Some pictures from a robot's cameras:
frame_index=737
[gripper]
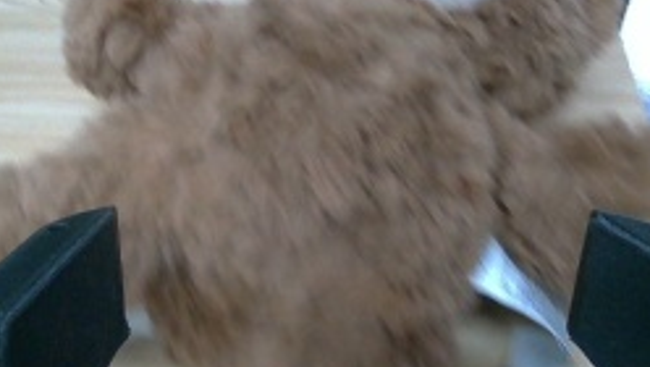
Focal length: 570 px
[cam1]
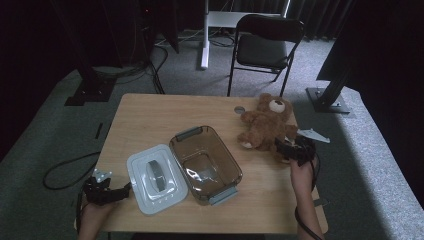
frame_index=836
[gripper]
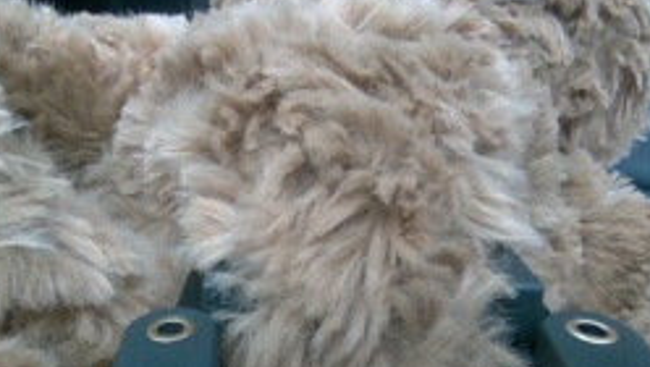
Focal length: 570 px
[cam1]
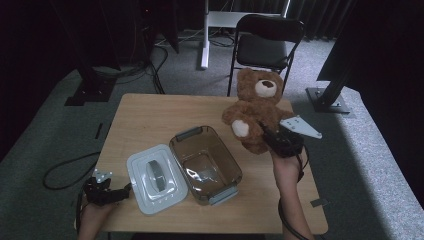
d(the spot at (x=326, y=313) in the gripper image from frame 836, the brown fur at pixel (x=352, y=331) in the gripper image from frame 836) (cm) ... 0.4
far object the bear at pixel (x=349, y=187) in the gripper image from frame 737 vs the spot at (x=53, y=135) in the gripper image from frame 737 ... spot at (x=53, y=135) in the gripper image from frame 737
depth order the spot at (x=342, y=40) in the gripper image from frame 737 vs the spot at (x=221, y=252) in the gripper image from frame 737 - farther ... spot at (x=342, y=40) in the gripper image from frame 737
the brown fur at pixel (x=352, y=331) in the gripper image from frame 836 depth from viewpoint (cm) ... 7.4
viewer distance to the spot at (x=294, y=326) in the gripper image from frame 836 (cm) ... 7.5
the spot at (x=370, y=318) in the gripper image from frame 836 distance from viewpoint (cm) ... 7.5
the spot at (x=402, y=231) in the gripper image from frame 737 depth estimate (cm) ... 18.1
